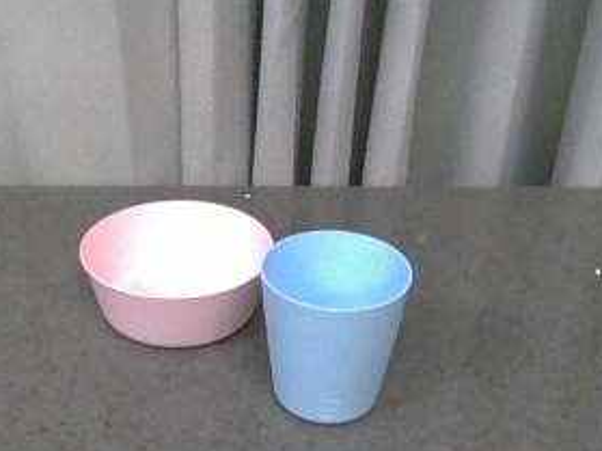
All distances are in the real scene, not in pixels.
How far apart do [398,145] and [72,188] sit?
268mm

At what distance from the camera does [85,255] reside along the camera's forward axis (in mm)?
520

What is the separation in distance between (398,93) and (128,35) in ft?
0.69

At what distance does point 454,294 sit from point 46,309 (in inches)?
10.62

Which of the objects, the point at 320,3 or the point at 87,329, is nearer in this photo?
the point at 87,329

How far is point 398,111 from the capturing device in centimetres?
69.0

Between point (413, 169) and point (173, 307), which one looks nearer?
point (173, 307)

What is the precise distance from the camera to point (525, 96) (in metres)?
0.71

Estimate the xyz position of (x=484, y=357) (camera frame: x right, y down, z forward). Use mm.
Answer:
(108, 79, 522)

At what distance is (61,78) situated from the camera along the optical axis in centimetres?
67.2

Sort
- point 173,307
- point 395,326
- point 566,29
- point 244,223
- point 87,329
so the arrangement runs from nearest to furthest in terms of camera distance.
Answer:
point 395,326, point 173,307, point 87,329, point 244,223, point 566,29

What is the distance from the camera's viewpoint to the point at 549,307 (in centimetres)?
57.6

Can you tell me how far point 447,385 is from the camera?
496 millimetres

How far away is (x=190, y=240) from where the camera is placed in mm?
587

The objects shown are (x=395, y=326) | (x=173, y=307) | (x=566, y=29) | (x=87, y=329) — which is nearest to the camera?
(x=395, y=326)

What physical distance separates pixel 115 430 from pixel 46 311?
0.429 ft

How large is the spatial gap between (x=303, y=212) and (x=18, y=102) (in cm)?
24.5

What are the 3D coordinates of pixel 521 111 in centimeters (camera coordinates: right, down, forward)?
(17.2, -8.9, 71.8)

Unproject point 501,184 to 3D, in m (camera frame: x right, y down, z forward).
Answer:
(0.165, -0.032, 0.748)

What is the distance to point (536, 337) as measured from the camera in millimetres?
544

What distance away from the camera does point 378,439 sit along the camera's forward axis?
45.0 cm

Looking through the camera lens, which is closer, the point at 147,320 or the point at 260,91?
the point at 147,320

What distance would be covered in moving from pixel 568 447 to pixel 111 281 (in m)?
0.29
